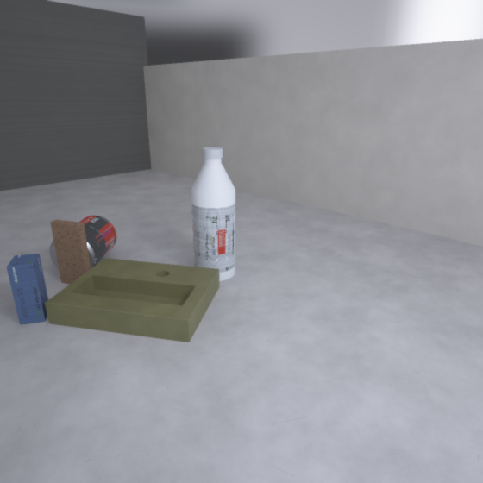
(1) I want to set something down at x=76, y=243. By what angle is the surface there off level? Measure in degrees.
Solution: 89
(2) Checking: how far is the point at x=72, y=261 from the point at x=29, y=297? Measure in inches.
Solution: 4
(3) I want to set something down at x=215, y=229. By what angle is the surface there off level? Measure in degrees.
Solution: 90
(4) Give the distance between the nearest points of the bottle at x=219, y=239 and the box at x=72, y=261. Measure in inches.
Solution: 6
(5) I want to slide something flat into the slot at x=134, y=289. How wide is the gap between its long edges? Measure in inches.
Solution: 2
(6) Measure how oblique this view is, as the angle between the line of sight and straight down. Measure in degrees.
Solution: 69
